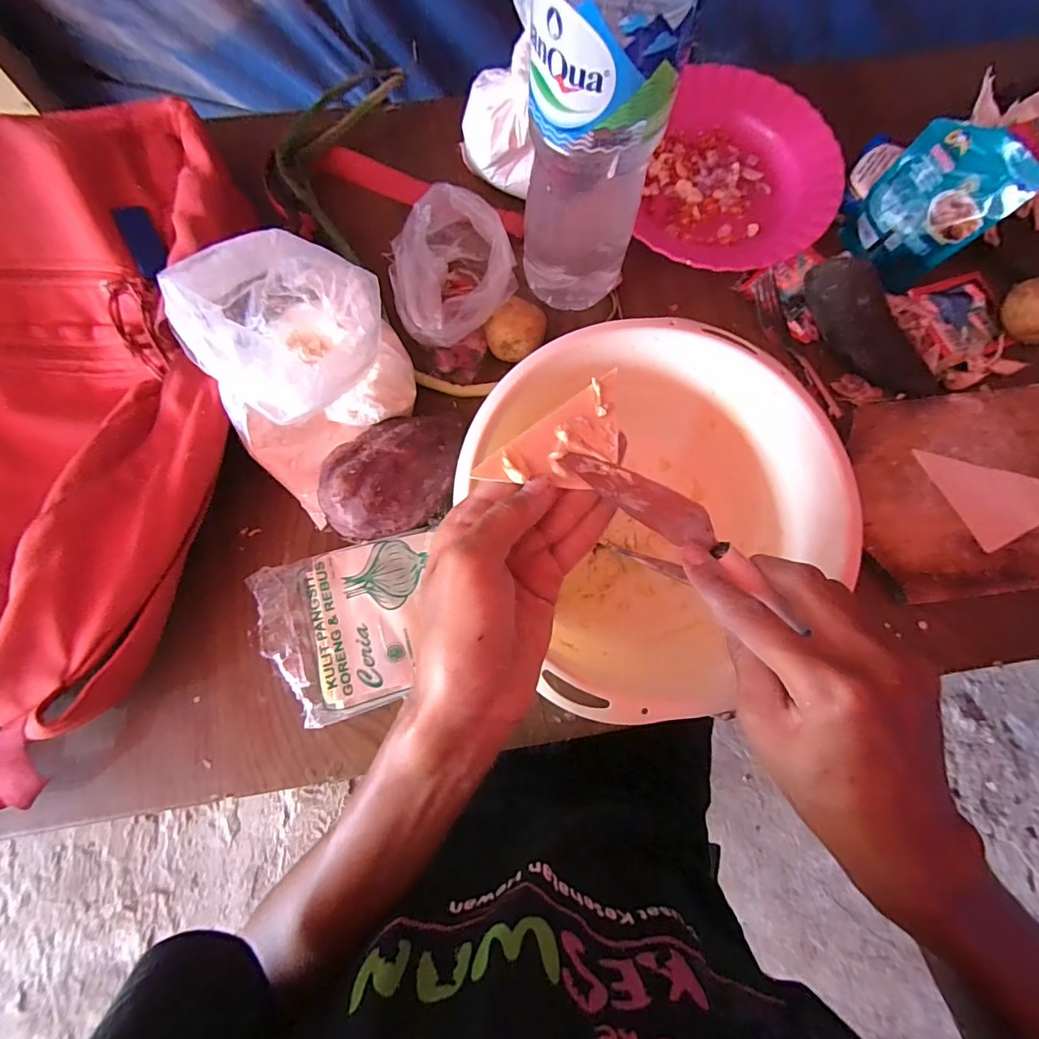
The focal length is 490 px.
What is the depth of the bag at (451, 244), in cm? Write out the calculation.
Opposite edges: (447, 183), (447, 348)
Real span: about 12.9 cm
Span in the image = 348 - 183 = 165 px
Distance = focal length * real span / span in the image = 490 * 12.9 / 165 = 38.3 cm
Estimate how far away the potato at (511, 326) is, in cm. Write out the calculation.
Opposite edges: (491, 354), (540, 308)
Real span: about 5.5 cm
Span in the image = sqrt((540 - 491)^2 + (354 - 308)^2) = 67 px
Distance = focal length * real span / span in the image = 490 * 5.5 / 67 = 40.2 cm
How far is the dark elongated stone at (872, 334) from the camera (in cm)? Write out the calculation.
Opposite edges: (830, 257), (911, 398)
Real span: about 13.5 cm
Span in the image = sqrt((911 - 830)^2 + (398 - 257)^2) = 163 px
Distance = focal length * real span / span in the image = 490 * 13.5 / 163 = 40.6 cm
